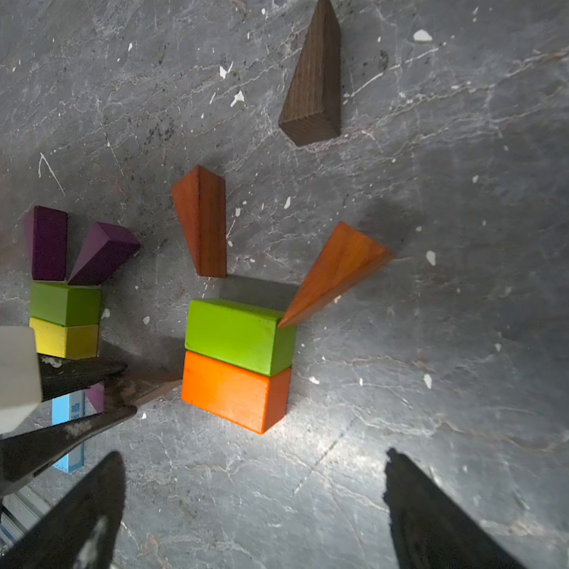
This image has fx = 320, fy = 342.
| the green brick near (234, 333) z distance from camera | 181 millimetres |
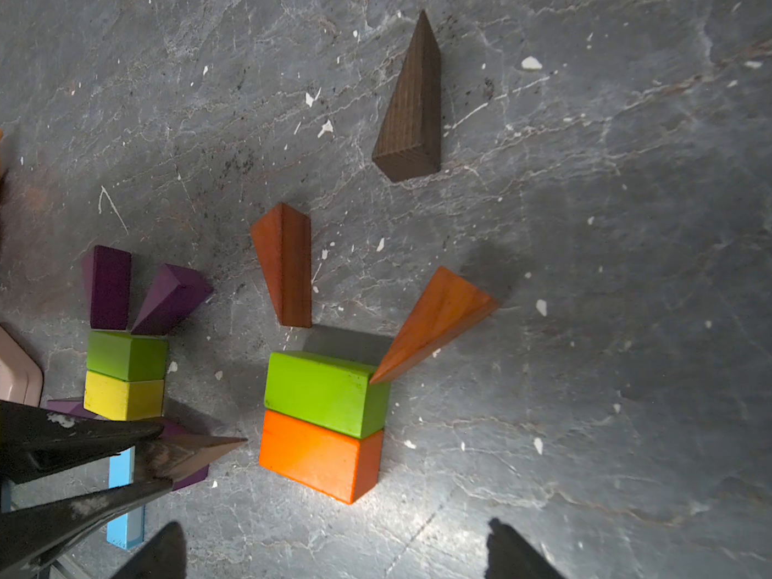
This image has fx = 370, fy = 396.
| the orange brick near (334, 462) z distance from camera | 180 millimetres |
